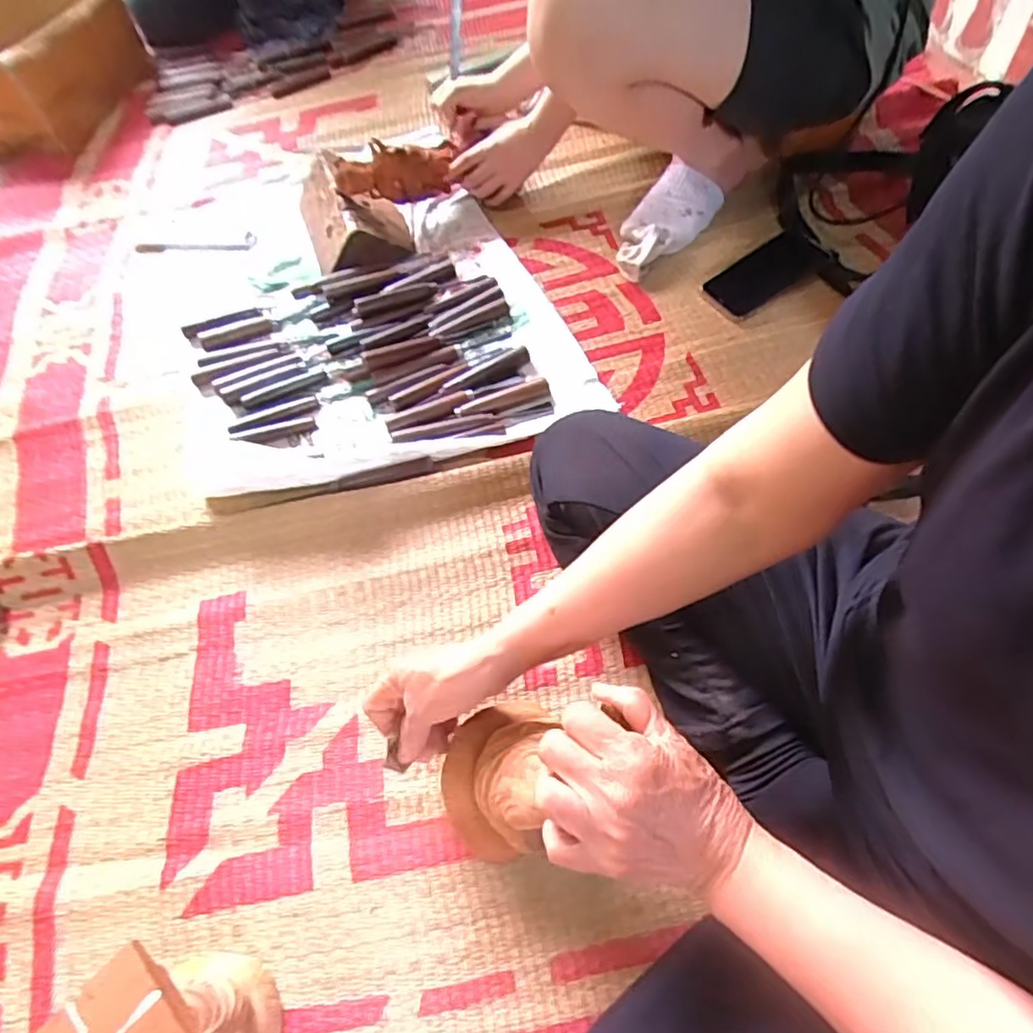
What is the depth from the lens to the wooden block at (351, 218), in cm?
89.3
